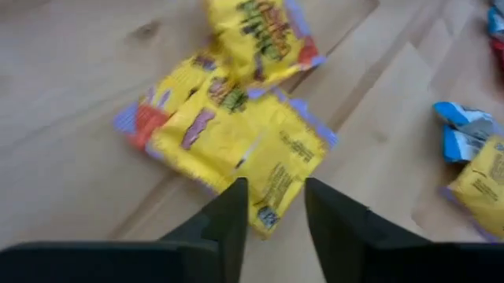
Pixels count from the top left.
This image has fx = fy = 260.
**To reach the crinkly yellow packet at (x=261, y=30), does the yellow candy packet at (x=475, y=192) need to go left or right, judging by the image?**
left

**Down or up in the picture: which way must the yellow candy packet at (x=475, y=192) go to end up at the crinkly yellow packet at (x=261, y=30)?**
up

**Does a forward move of 10cm leave the gripper's fingertips short of the yellow candy packet at (x=475, y=192)?**
no

